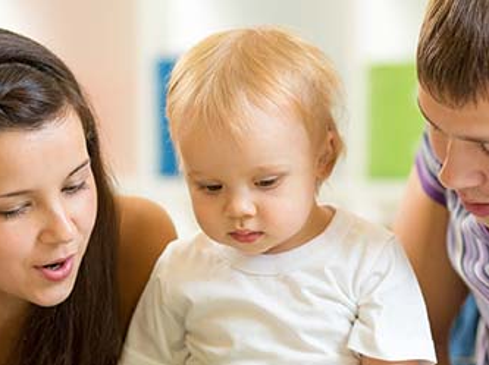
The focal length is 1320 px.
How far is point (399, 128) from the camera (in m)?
2.453
